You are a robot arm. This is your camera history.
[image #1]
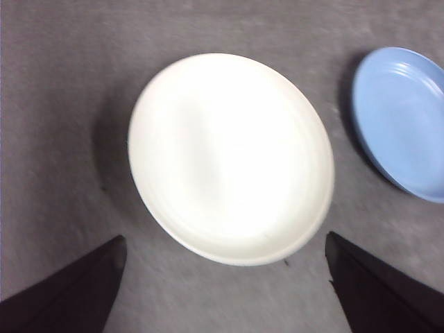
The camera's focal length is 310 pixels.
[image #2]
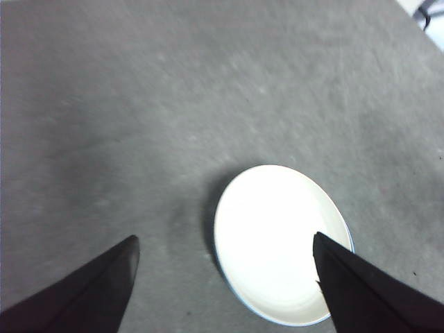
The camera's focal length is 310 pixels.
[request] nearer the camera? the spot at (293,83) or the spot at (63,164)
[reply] The spot at (63,164)
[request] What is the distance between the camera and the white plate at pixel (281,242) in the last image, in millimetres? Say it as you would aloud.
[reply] Four hundred thirty-six millimetres
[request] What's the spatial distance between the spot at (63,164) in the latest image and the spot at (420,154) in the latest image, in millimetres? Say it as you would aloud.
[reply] Six hundred fourteen millimetres
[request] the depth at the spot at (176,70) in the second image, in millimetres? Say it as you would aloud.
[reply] Five hundred twenty-seven millimetres
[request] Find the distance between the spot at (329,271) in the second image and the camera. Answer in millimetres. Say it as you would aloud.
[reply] One hundred four millimetres
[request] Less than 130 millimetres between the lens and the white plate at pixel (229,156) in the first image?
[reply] No
